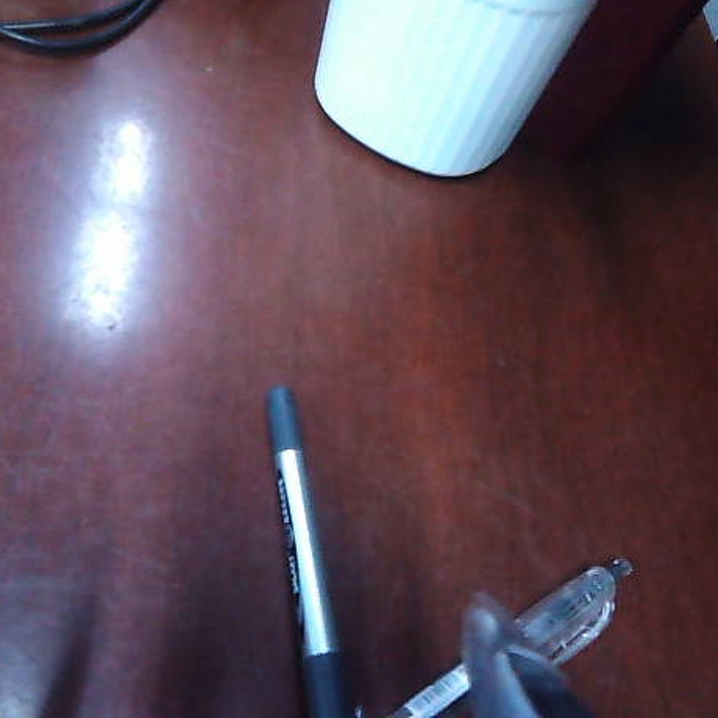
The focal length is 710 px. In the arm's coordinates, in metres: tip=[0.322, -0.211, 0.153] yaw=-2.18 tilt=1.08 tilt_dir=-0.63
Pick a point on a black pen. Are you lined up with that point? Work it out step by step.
Black pen: at (320, 662)
Where the gripper would land, going straight down: (207, 715)
Offset right in the image ≈ 0.028 m
Offset up in the image ≈ 0.011 m
Image right, in the arm's axes = (cos(yaw), sin(yaw)) = (cos(-2.18), sin(-2.18)) = (-0.572, -0.820)
Image up, in the arm's axes = (-sin(yaw), cos(yaw)) = (0.820, -0.572)
Move = offset right × image right + offset up × image up = 0.028 × (-0.572, -0.820) + 0.011 × (0.820, -0.572) = (-0.007, -0.029) m
Goal = tip + move = (0.322, -0.211) + (-0.007, -0.029) = (0.315, -0.240) m
Distance to move = √((-0.007)² + (-0.029)²) = 0.030 m
Lined up (within 0.02 m)? 0.030 ≥ 0.02, so no
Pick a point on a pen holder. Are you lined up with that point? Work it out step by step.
Pen holder: at (437, 58)
Where the gripper would land, going straight down: (207, 715)
Offset right in the image ≈ 0.065 m
Offset up in the image ≈ 0.189 m
Image right, in the arm's axes = (cos(yaw), sin(yaw)) = (cos(-2.18), sin(-2.18)) = (-0.572, -0.820)
Image up, in the arm's axes = (-sin(yaw), cos(yaw)) = (0.820, -0.572)
Move = offset right × image right + offset up × image up = 0.065 × (-0.572, -0.820) + 0.189 × (0.820, -0.572) = (0.118, -0.161) m
Goal = tip + move = (0.322, -0.211) + (0.118, -0.161) = (0.440, -0.372) m
Distance to move = √(0.118² + (-0.161)²) = 0.200 m
Lined up (within 0.02 m)? 0.200 ≥ 0.02, so no
